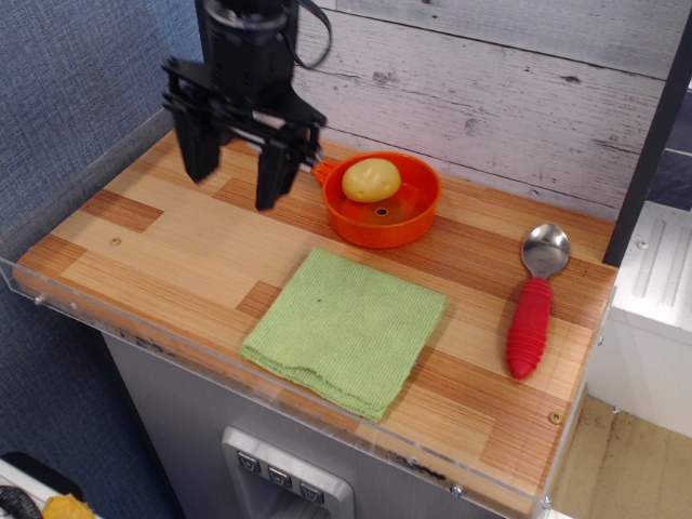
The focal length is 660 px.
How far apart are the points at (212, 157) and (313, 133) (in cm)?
8.5
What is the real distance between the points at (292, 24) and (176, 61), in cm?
7.3
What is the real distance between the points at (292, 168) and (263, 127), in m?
0.03
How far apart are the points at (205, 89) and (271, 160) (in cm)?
5.3
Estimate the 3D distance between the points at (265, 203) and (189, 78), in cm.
8.1
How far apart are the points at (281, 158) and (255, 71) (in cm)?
4.8
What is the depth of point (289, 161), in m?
0.37
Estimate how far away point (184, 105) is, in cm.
37.2
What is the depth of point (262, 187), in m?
0.38
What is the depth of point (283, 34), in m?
0.35
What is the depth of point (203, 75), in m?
0.37
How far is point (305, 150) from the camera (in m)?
0.36
